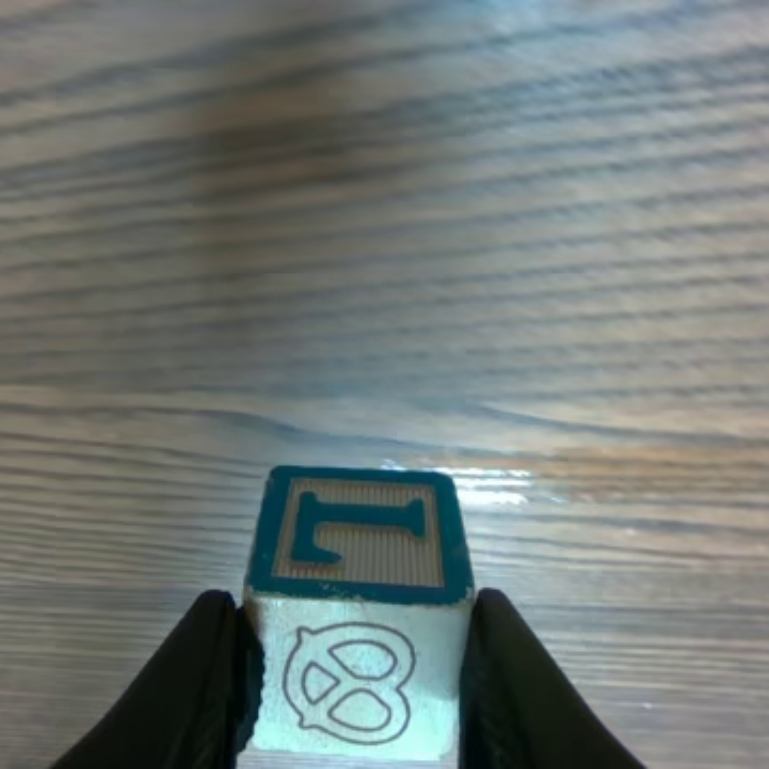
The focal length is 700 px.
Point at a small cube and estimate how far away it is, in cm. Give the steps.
Pixel: (359, 594)
Edge pixels: (245, 607), (467, 618)
Apparent size = √((467 - 245)² + (618 - 607)²) = 222 px
True size ≈ 2.8 cm
Depth = focal length × true size / apparent size = 700 × 2.8 / 222 = 8.8 cm
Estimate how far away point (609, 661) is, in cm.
23.5
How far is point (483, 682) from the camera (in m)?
0.07
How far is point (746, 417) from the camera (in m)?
0.20
